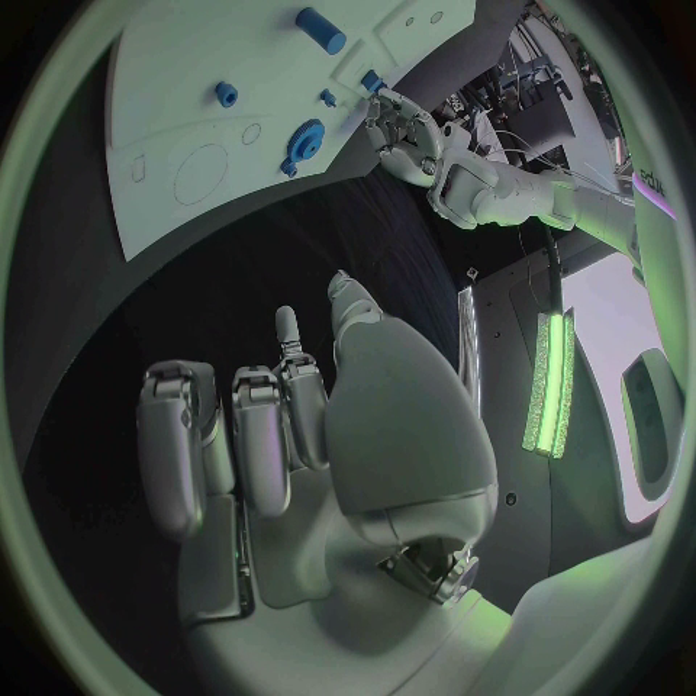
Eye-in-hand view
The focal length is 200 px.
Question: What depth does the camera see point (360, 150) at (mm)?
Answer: Roughly 424 mm.

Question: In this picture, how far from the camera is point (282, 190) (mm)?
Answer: Approximately 333 mm.

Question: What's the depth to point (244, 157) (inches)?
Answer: It's roughly 6.6 in from the lens.

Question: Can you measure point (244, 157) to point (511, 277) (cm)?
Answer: About 314.7 cm.

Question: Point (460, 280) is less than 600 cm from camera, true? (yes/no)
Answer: yes

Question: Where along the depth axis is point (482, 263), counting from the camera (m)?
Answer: Depth: 2.461 m.

